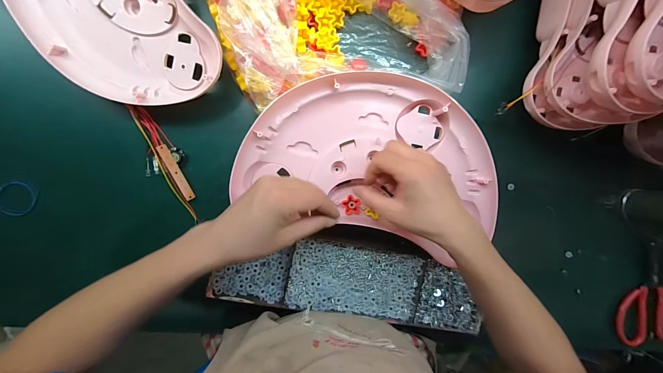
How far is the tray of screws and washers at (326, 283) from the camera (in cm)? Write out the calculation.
Edges: (208, 278), (479, 316)
Actual size ≈ 39.3 cm
Size in pixels = √((479 - 208)² + (316 - 278)²) = 274 px
Focal length ≈ 280 px
Depth = focal length × actual size / size in pixels = 280 × 39.3 / 274 = 40.2 cm
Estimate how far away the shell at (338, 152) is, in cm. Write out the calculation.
Edges: (241, 142), (497, 219)
Actual size ≈ 35.4 cm
Size in pixels = √((497 - 241)² + (219 - 142)²) = 267 px
Depth = focal length × actual size / size in pixels = 280 × 35.4 / 267 = 37.1 cm
